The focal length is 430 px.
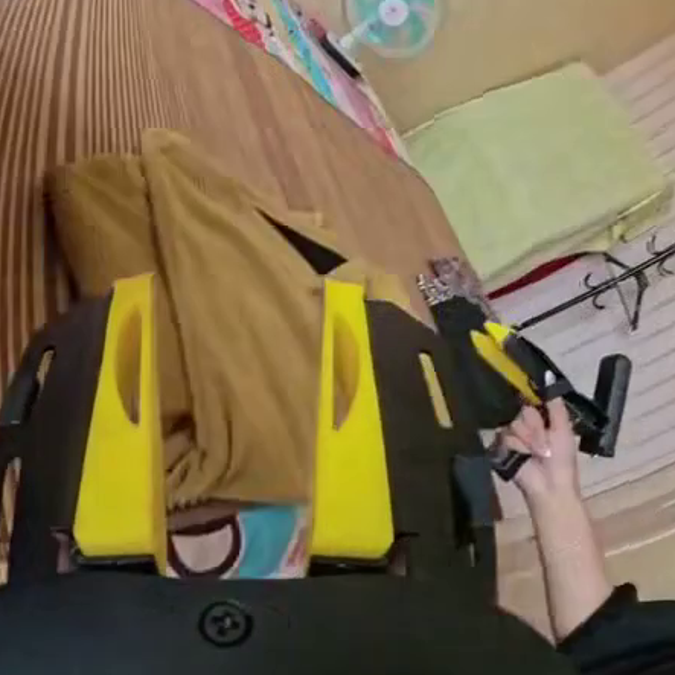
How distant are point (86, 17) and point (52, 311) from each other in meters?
0.382

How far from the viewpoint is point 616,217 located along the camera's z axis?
81.22 inches

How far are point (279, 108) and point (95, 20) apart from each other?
15.47 inches

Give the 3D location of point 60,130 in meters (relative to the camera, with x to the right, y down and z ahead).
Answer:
(-0.212, -0.161, 0.263)

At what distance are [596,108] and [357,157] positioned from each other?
78.00 inches

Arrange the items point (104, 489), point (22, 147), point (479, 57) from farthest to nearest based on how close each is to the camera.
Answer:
point (479, 57), point (22, 147), point (104, 489)

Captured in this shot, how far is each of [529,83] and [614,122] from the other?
538mm

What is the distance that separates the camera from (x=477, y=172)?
2.235 meters

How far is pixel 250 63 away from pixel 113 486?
0.842 metres

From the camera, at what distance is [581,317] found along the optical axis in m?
2.389

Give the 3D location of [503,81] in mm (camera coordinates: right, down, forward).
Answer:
(1017, -1403, 2139)

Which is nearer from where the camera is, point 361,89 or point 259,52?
point 259,52

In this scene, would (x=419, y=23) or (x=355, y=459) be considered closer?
(x=355, y=459)

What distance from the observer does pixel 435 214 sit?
1338 millimetres

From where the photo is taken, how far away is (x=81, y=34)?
32.4 cm

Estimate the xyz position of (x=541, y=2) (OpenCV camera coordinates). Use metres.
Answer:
(1.128, -1.598, 1.658)

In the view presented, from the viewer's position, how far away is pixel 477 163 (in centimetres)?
223.3

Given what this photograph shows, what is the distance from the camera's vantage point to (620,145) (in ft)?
6.492

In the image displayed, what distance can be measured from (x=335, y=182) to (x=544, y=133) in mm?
1964

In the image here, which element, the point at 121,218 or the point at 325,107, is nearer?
the point at 121,218

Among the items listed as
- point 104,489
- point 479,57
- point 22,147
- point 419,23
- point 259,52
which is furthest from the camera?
point 479,57

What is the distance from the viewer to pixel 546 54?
199.9cm

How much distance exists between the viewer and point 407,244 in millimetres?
960
